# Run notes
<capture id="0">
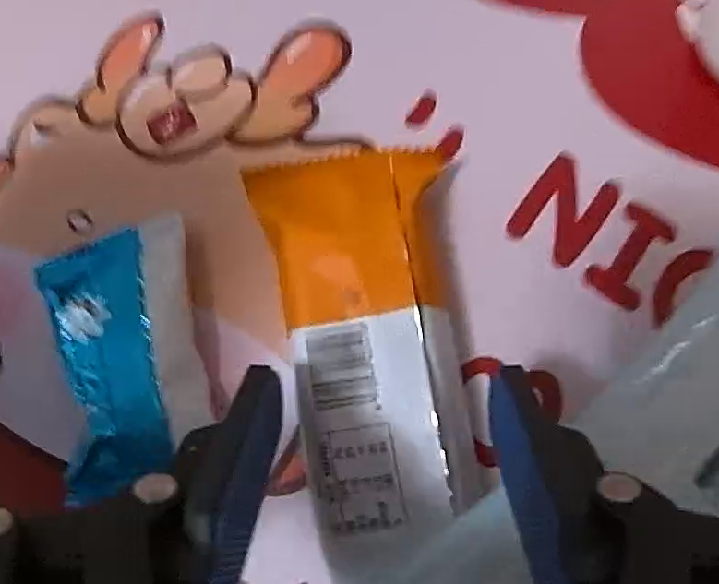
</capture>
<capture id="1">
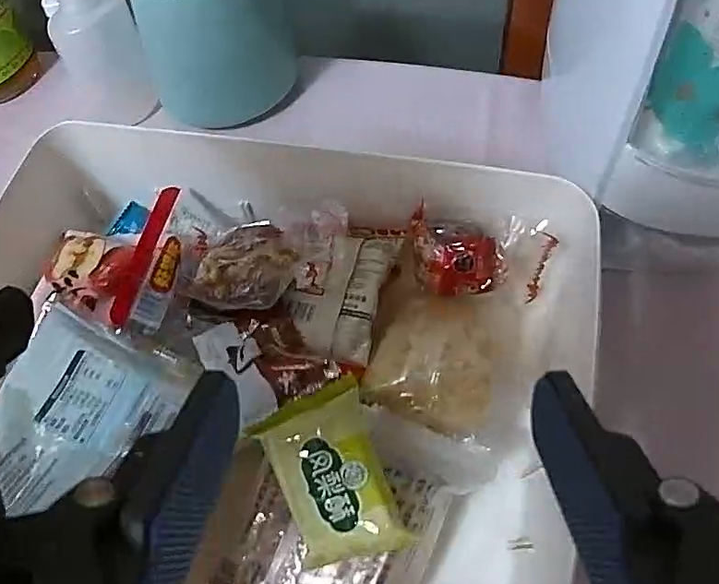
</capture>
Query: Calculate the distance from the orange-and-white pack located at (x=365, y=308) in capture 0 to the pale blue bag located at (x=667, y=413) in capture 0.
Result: 7.6 centimetres
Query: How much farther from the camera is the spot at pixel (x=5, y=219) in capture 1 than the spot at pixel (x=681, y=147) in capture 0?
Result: 12.5 centimetres
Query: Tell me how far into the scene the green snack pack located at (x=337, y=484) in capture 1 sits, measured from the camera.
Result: 20.4 centimetres
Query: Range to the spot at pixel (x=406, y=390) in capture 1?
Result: 25.1 centimetres
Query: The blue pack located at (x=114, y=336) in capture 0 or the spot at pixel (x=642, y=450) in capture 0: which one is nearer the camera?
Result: the spot at pixel (x=642, y=450) in capture 0
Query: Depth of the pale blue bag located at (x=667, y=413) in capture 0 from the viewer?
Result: 11.4 centimetres
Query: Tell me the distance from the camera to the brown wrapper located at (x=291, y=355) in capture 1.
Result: 26.1 centimetres
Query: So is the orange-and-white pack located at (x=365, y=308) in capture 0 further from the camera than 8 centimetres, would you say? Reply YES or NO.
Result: YES
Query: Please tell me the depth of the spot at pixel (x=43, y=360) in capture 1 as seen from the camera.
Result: 24.4 centimetres
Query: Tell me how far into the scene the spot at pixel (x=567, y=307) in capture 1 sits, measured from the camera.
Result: 25.6 centimetres
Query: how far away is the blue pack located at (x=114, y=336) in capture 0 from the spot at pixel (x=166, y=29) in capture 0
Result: 12.3 centimetres
